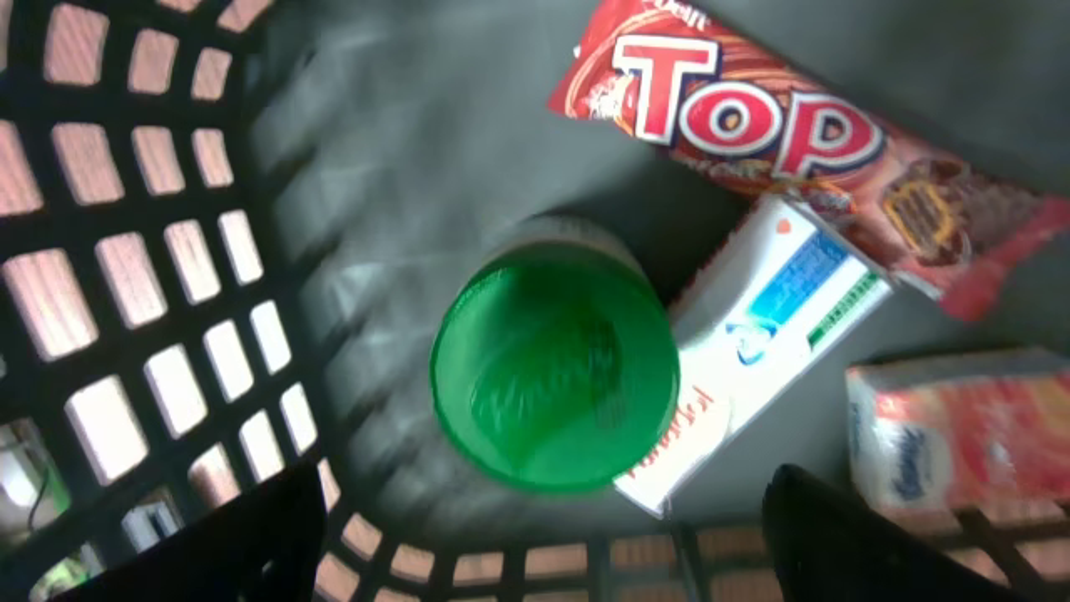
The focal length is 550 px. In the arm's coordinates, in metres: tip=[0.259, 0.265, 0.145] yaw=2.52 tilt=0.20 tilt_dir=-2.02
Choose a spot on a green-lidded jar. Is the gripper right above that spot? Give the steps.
Green-lidded jar: pixel (555, 365)
Spot straight below the gripper: (541, 391)
Gap right in the image ≈ 0.003 m
Gap up in the image ≈ 0.007 m
Image right, in the arm's axes = (cos(yaw), sin(yaw)) = (cos(2.52), sin(2.52)) = (-0.813, 0.582)
Image up, in the arm's axes = (-sin(yaw), cos(yaw)) = (-0.582, -0.813)
Move = gap right · image right + gap up · image up = 0.003 · (-0.813, 0.582) + 0.007 · (-0.582, -0.813) = (-0.007, -0.004) m
Target = tip + move = (0.259, 0.265) + (-0.007, -0.004) = (0.252, 0.261) m
Distance to move = √((-0.007)² + (-0.004)²) = 0.008 m
Lined up (within 0.02 m)? 0.008 < 0.02, so yes
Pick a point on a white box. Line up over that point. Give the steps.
White box: pixel (789, 286)
Spot straight below the gripper: (541, 391)
Gap right in the image ≈ 0.082 m
Gap up in the image ≈ 0.016 m
Image right, in the arm's axes = (cos(yaw), sin(yaw)) = (cos(2.52), sin(2.52)) = (-0.813, 0.582)
Image up, in the arm's axes = (-sin(yaw), cos(yaw)) = (-0.582, -0.813)
Move = gap right · image right + gap up · image up = 0.082 · (-0.813, 0.582) + 0.016 · (-0.582, -0.813) = (-0.076, 0.035) m
Target = tip + move = (0.259, 0.265) + (-0.076, 0.035) = (0.183, 0.300) m
Distance to move = √((-0.076)² + 0.035²) = 0.084 m
Lined up already (within 0.02 m)? 0.084 ≥ 0.02, so no
